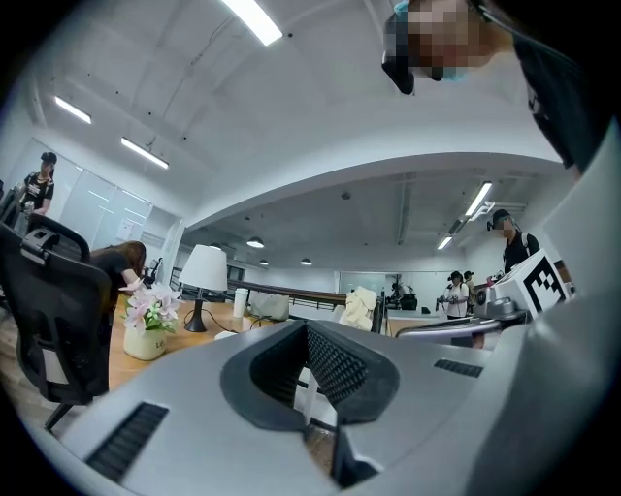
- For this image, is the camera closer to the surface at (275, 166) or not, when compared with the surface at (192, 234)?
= yes
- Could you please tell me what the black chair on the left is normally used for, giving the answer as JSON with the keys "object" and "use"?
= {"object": "chair", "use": "sitting on"}
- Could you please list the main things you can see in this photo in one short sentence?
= I can see a desk with a lamp and potted flowers, a black office chair, several people, ceiling lights and part of a grey gripper.
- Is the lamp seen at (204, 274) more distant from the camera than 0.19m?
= yes
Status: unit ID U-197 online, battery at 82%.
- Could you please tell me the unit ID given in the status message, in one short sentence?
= The unit ID is U-197.
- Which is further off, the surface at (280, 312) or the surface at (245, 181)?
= surface at (245, 181)
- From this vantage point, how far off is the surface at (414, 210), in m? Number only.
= 3.43
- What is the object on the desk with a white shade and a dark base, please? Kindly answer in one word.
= Lamp
